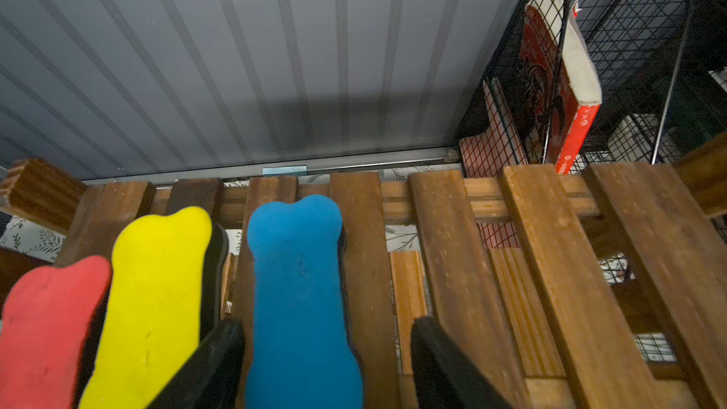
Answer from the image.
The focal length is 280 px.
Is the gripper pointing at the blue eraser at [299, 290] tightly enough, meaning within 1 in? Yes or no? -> yes
